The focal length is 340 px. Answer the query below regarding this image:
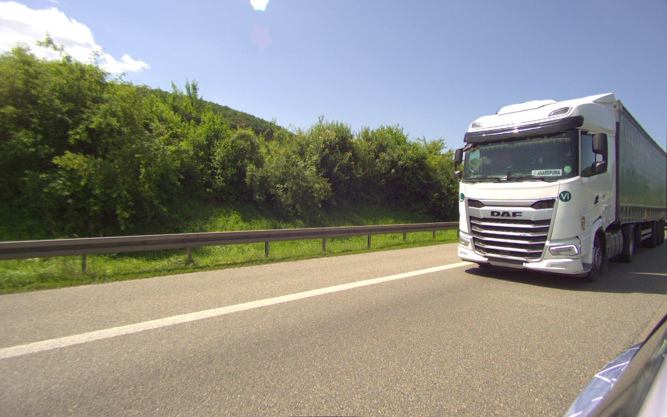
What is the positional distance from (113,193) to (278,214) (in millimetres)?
6202

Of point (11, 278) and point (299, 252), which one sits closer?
point (11, 278)

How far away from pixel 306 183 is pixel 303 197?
0.62 m

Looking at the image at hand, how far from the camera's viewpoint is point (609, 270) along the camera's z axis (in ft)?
26.4

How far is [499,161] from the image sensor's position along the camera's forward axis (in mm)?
8664

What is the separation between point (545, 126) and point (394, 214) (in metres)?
12.2

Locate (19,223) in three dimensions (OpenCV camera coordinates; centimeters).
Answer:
(-782, 47, 871)

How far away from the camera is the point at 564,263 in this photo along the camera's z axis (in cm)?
638

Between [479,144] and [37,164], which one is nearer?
[479,144]

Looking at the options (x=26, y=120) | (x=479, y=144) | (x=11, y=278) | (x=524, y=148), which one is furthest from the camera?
(x=26, y=120)

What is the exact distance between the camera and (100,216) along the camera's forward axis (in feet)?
33.1

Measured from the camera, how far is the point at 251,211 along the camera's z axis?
13174 mm

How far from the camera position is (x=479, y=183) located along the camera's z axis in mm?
7568

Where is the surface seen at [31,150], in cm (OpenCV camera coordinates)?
(-769, -133, 890)

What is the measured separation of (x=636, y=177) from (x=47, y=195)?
1565 centimetres

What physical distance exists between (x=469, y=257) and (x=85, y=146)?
35.6 ft

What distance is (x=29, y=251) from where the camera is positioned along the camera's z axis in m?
6.05

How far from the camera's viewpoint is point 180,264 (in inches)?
306

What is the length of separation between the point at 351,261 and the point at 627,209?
6.88 meters

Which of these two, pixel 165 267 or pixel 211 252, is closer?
pixel 165 267

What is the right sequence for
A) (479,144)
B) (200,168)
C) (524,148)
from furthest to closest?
(200,168) > (524,148) > (479,144)

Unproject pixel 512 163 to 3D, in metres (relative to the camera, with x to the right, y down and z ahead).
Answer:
(4.45, -0.96, 8.38)

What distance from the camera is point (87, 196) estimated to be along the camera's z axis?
9297mm
